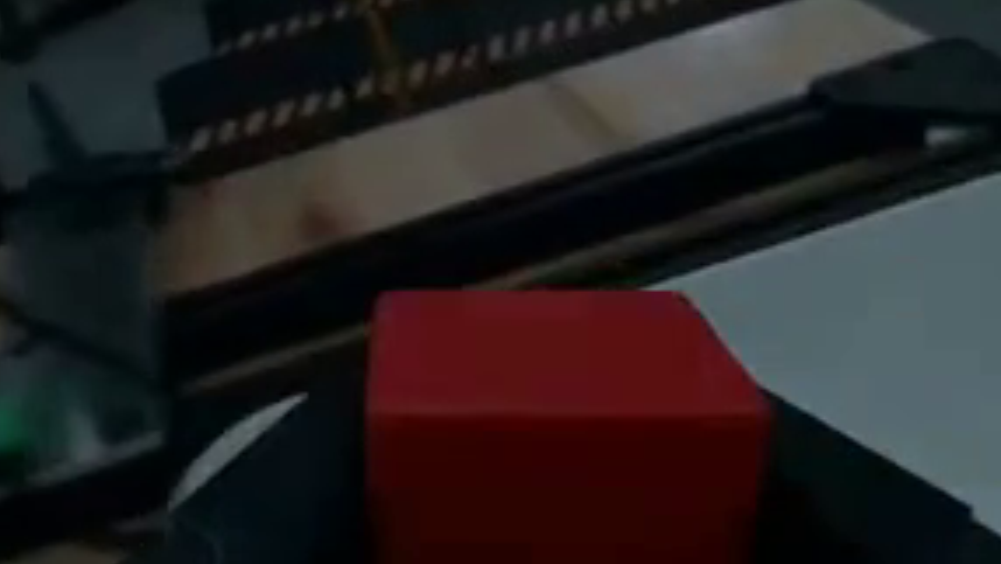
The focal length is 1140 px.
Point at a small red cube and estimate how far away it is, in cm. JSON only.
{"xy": [565, 520], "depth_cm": 8.2}
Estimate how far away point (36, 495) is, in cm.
30.6
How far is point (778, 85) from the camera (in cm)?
43.3
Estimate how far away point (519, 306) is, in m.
0.103
